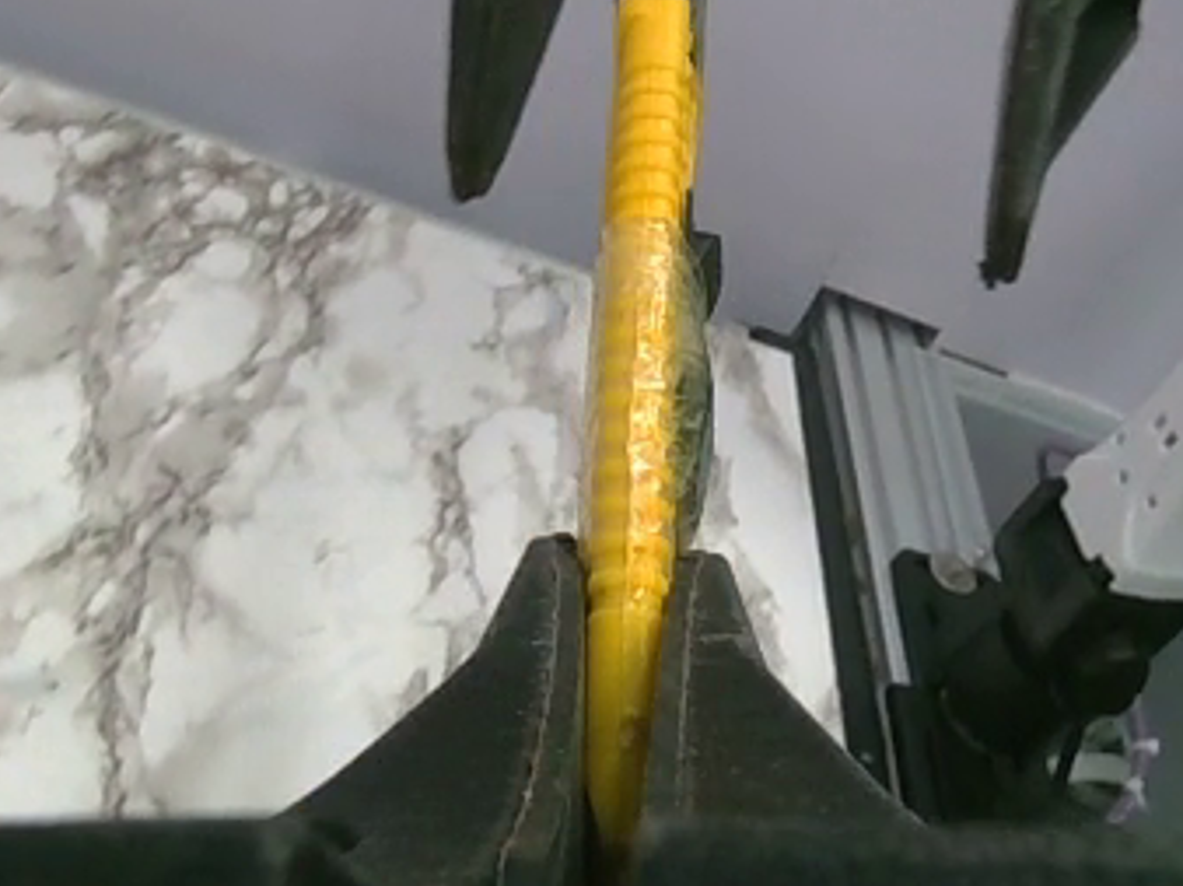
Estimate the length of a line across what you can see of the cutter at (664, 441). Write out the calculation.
True span ≈ 1.2 cm
Opposite edges: (589, 437), (708, 444)
Apparent span = √((708 - 589)² + (444 - 437)²) = 119 px
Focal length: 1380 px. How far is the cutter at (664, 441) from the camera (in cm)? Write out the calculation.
Distance = focal length · true span / apparent span = 1380 · 1.2 / 119 = 13.9 cm
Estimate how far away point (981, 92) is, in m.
0.810
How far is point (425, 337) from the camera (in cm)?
70.5
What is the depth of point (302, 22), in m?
0.740
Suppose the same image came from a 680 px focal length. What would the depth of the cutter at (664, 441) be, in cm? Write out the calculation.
Distance = focal length · true span / apparent span = 680 · 1.2 / 119 = 6.9 cm
